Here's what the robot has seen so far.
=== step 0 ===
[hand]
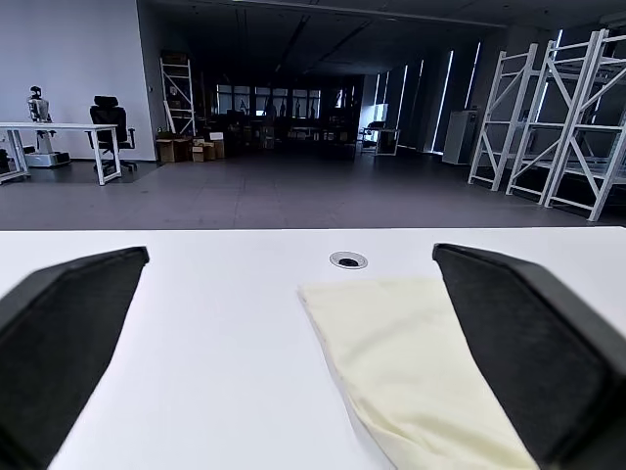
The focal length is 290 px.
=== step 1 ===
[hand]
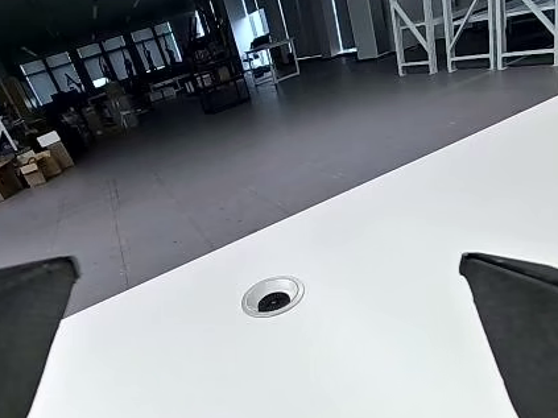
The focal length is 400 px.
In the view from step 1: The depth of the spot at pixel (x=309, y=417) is 25.2 cm.
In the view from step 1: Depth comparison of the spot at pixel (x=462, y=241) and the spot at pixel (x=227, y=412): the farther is the spot at pixel (x=462, y=241).
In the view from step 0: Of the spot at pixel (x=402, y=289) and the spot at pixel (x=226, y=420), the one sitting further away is the spot at pixel (x=402, y=289).
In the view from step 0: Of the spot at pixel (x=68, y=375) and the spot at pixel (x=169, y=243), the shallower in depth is the spot at pixel (x=68, y=375).
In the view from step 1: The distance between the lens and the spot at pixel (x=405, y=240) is 41.8 cm.
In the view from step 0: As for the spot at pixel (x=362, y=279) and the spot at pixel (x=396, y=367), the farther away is the spot at pixel (x=362, y=279).
